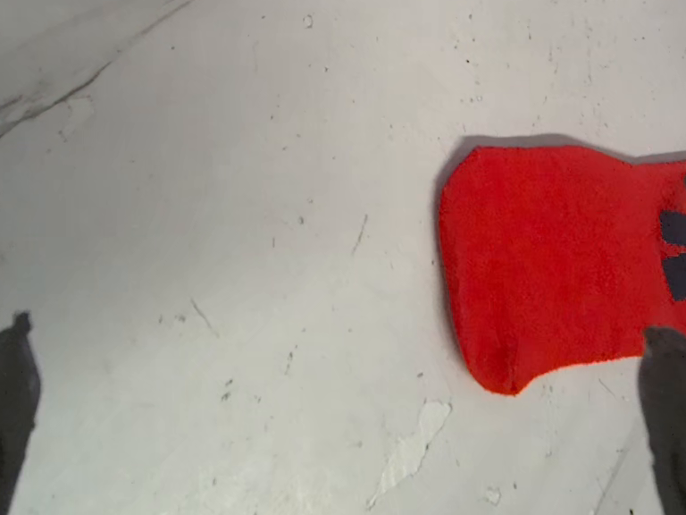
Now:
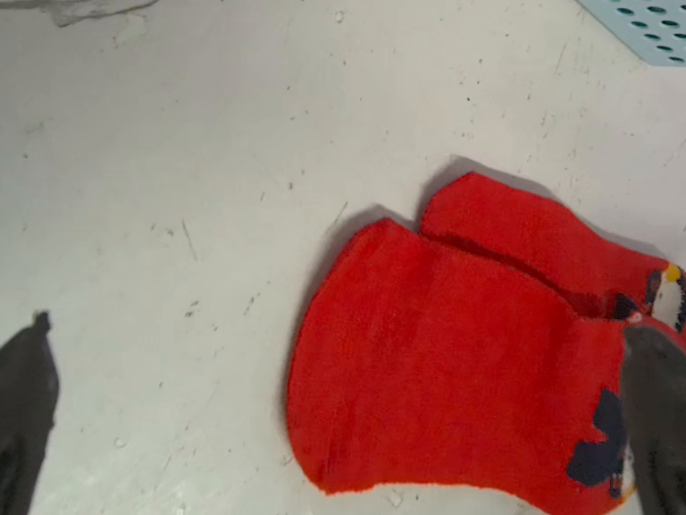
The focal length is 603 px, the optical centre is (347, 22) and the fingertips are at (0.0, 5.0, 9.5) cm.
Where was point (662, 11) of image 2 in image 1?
out of view
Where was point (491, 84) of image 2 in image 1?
[488, 37]
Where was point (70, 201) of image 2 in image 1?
[58, 327]
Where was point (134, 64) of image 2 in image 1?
[90, 153]
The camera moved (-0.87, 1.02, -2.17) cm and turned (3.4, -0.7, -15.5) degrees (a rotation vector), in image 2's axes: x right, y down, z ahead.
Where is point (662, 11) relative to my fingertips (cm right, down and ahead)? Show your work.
Match in image 1: out of view, so can't triangulate
Depth by eye ≈ 29.4 cm
Right of the camera = (x - centre x) · depth / focal length = (662 - 347) · 29.4 / 603 = 15.4 cm
Down from the camera = (y - centre y) · depth / focal length = (11 - 22) · 29.4 / 603 = -0.5 cm
Offset = (right, down, depth) - fingertips = (15.4, -0.5, 29.4) - (0.0, 5.0, 9.5) = (15.4, -5.5, 19.9) cm
Would the fingertips close on that exact spot? no
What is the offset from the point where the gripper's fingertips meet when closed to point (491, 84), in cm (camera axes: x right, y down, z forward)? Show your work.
Match in image 1: (488, 37)
Lens distortion: small, but non-square pixels can throw off triangulation
Depth by eye ≈ 27.3 cm
Right of the camera ≈ 6.5 cm
Down from the camera ≈ 2.6 cm
Offset = (right, down, depth) - fingertips = (6.5, 2.6, 27.3) - (0.0, 5.0, 9.5) = (6.5, -2.4, 17.8) cm
Would the fingertips close on that exact spot? no
